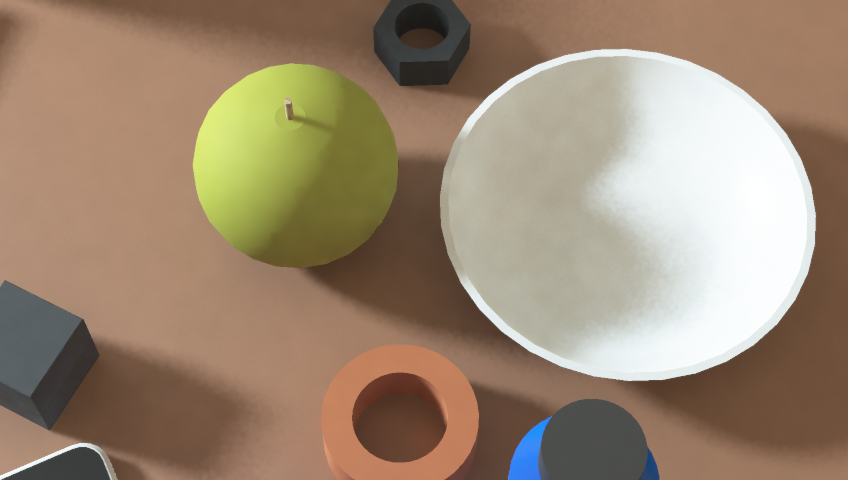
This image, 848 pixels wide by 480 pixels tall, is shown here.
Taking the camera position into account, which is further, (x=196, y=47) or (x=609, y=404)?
(x=196, y=47)

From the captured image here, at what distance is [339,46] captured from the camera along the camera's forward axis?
2.057 ft

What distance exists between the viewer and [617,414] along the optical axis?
45.8 cm

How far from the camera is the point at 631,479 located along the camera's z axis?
1.473 ft

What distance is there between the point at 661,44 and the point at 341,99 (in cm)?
15.0

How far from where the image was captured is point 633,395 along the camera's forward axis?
56.2cm

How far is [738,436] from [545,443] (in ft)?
0.41

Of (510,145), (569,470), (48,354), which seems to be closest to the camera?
(569,470)

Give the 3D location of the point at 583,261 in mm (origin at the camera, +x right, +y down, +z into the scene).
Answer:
(57, 8, 581)

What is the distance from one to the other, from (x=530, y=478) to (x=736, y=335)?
0.12 meters

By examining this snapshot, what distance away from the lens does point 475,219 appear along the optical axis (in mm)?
577

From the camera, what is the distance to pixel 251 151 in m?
0.53

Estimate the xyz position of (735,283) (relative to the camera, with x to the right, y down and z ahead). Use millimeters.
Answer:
(111, 15, 573)

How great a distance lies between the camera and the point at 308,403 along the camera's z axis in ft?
1.84

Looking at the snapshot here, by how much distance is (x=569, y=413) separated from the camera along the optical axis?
1.502 ft

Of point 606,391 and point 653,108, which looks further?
point 653,108

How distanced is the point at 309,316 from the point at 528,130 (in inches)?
4.18
